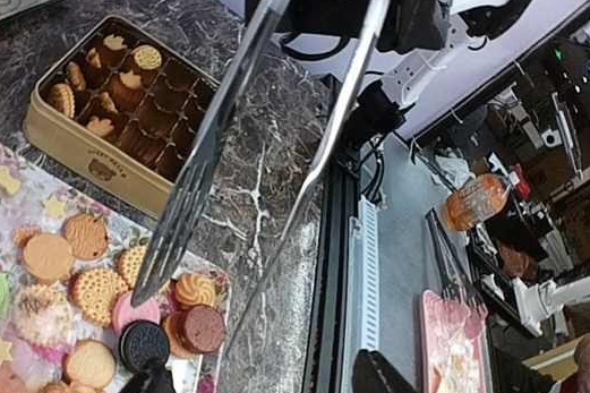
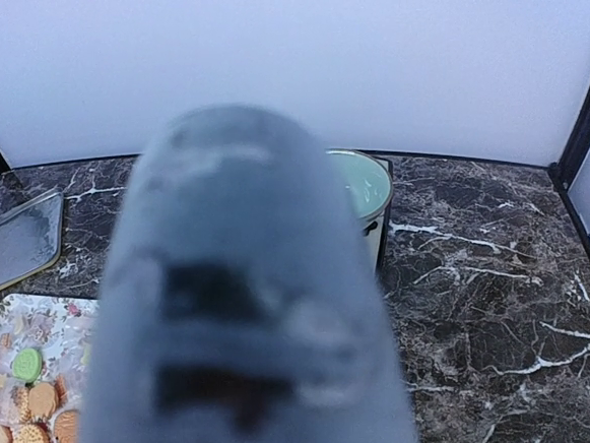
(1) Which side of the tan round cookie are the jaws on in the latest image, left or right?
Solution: Right
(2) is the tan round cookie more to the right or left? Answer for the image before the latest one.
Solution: Left
